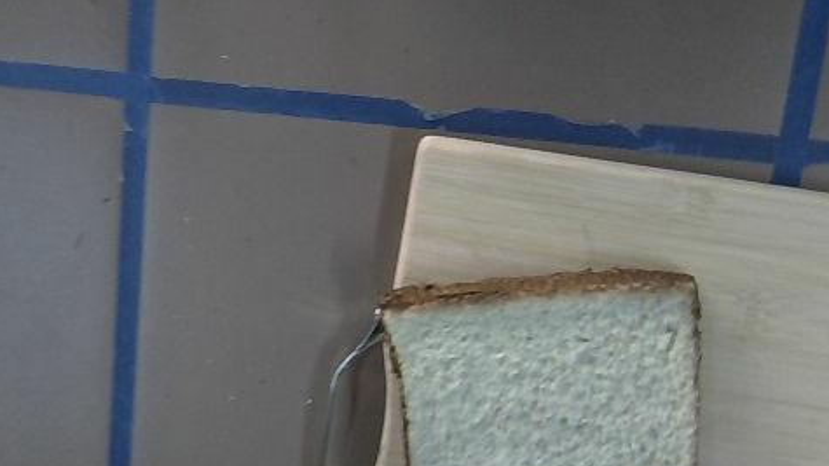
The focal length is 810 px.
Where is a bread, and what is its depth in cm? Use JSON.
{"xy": [550, 384], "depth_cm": 28.2}
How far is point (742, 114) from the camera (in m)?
0.28
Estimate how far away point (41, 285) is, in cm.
33.4
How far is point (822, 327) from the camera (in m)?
0.28
